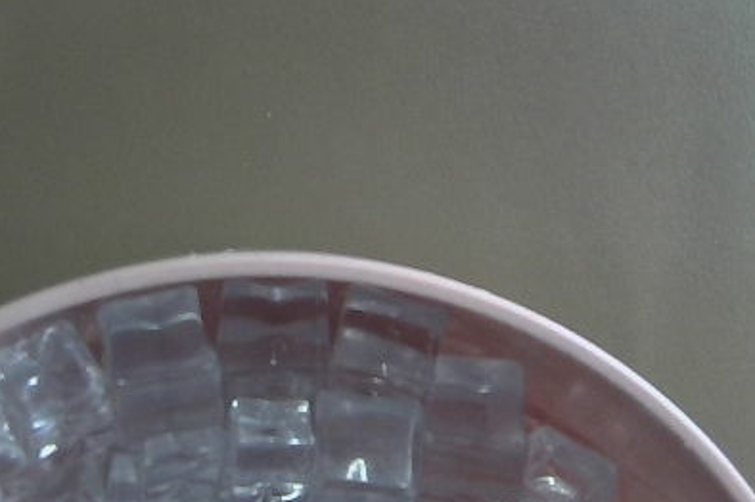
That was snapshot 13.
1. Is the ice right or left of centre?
left
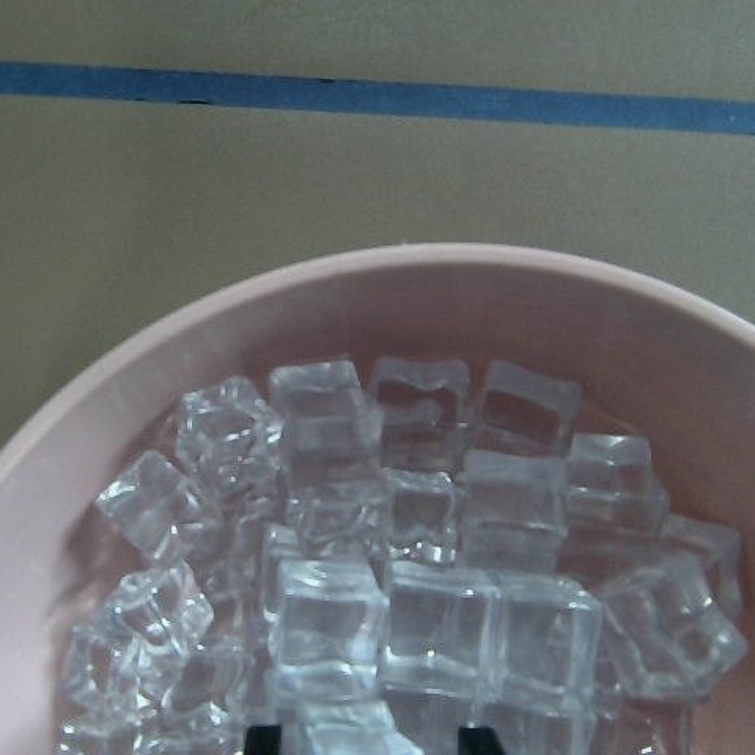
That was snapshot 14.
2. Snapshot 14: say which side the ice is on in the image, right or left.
right
